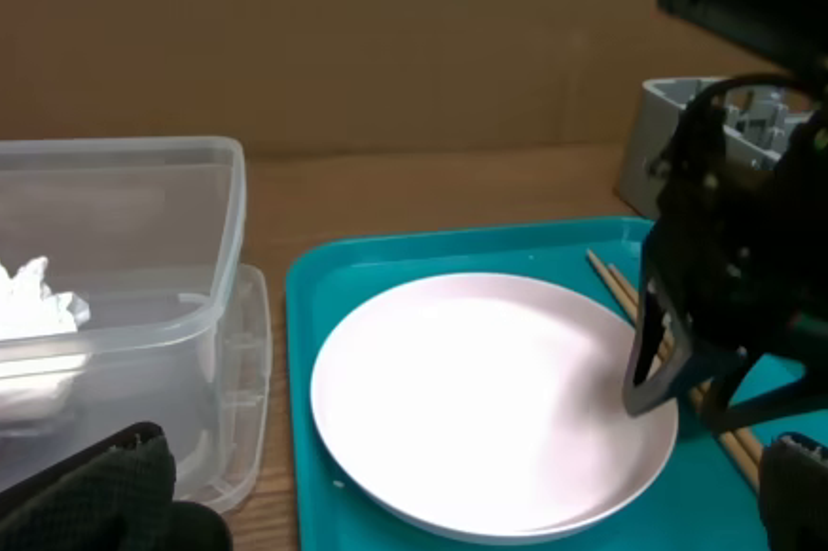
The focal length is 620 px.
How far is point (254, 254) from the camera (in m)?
0.448
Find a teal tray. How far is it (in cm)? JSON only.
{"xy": [684, 534], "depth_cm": 27.2}
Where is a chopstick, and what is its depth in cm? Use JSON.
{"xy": [747, 445], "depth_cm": 31.2}
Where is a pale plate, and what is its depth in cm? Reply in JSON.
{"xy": [478, 428], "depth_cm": 31.2}
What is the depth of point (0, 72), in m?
0.501
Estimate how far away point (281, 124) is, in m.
0.580
